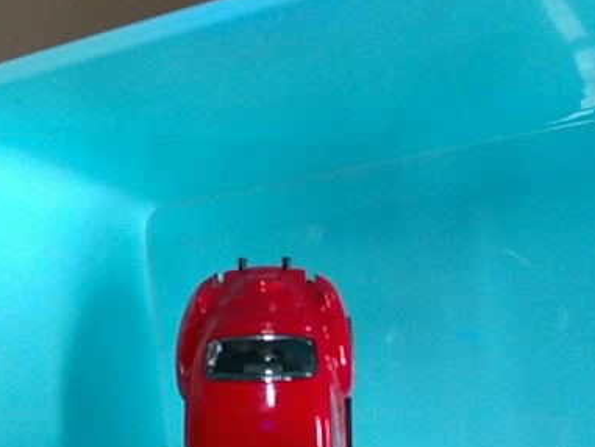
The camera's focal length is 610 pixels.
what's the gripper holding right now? nothing that can be seen
what depth is the surface at (x=488, y=188) at
Reply in plain English. Looks like 20.1 cm.
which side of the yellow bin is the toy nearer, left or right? The bin is actually blue-turquoise, not yellow, and the toy is nearer its left side in this view.
Compared with the red beetle toy at (x=267, y=429), is the box wall at (x=27, y=241) farther from the camera? Answer yes or no. Yes.
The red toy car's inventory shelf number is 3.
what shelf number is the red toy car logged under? The red toy car is logged under shelf number 3.
Is the distance from the camera to the surface at (x=25, y=404) smaller than the distance from the camera to the surface at (x=222, y=441)? Answer yes or no. No.
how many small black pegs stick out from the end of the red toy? There are two small black pegs sticking out.
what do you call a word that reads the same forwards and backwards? It's called a palindrome.
Does the surface at (x=472, y=268) lie farther from the camera than the surface at (x=336, y=78)? Answer yes or no. Yes.
